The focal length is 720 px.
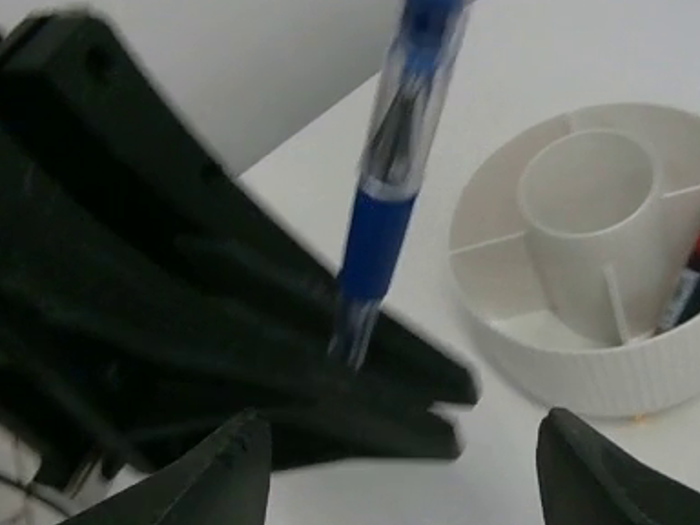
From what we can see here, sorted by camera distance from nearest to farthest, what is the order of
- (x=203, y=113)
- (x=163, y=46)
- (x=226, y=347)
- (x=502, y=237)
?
(x=226, y=347), (x=502, y=237), (x=163, y=46), (x=203, y=113)

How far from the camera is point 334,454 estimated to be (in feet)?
0.583

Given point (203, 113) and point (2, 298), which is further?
point (203, 113)

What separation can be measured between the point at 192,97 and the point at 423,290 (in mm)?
314

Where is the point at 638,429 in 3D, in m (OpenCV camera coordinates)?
(0.149, 0.086, 0.352)

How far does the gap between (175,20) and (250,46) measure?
0.068m

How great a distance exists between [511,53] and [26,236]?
49.5cm

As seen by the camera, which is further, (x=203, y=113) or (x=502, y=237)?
(x=203, y=113)

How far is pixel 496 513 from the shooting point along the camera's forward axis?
1.172 feet

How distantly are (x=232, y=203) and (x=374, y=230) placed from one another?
60 millimetres

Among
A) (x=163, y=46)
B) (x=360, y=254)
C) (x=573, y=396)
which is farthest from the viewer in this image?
(x=163, y=46)

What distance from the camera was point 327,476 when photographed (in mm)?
411

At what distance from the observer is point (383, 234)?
11.7 cm

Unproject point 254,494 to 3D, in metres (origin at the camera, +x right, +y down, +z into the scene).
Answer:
(-0.018, 0.043, 0.131)

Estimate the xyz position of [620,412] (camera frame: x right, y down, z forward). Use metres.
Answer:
(0.133, 0.074, 0.338)

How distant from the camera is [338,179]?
22.14 inches

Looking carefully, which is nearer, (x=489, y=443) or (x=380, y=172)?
(x=380, y=172)

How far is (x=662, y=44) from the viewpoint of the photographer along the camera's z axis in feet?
1.655

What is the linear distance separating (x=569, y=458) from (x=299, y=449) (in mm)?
82

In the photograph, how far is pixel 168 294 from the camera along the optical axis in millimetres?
150

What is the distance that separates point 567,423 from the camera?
0.127 metres

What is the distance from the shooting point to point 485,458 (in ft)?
1.236

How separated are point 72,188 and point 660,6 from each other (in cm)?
50.2
